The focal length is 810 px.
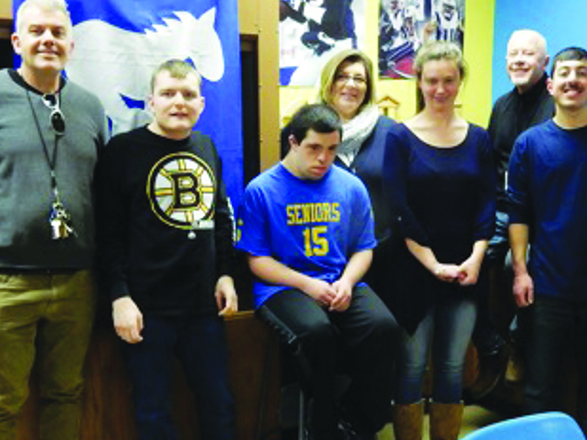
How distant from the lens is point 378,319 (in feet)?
8.74

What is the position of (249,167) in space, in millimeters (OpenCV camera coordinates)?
(-164, -201, 3193)

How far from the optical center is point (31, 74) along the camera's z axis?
251 centimetres

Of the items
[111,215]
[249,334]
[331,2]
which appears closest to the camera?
[111,215]

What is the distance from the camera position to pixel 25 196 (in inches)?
96.1

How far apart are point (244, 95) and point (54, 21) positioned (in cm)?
87

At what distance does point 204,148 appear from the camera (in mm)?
2714

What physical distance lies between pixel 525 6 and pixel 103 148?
8.98 ft

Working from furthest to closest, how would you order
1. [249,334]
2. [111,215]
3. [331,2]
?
[331,2], [249,334], [111,215]

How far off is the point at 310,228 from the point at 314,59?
1.59 m

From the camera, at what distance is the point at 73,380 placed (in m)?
2.63

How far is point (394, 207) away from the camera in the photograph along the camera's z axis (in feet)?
9.50

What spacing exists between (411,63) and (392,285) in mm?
1817

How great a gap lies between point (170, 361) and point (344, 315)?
1.94 ft

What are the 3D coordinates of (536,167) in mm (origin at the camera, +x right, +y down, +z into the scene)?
(869, -187, 2841)

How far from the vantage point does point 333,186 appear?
278 centimetres

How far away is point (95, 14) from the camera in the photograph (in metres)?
2.78

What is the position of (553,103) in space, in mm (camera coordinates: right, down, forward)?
(1045, -470, 3194)

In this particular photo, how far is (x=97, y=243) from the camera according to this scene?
2628mm

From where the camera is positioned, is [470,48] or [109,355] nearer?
[109,355]

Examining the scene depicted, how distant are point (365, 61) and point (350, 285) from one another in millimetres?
891

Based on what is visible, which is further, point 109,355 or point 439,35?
point 439,35
